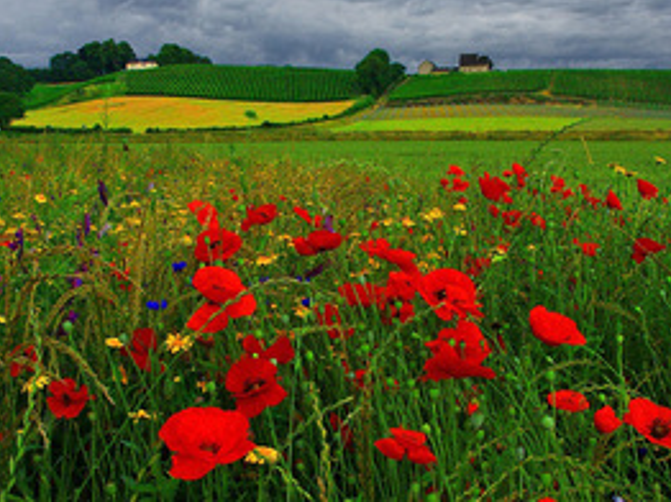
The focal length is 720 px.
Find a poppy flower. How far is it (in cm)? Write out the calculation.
Position in the image: (206, 441)
Edges: (170, 449), (247, 429)
Span in the image = √((247 − 170)² + (449 − 429)²) = 80 px
Actual span ≈ 6.5 cm
Distance from the camera = focal length × actual span / span in the image = 720 × 6.5 / 80 = 58.5 cm
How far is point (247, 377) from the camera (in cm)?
59.7
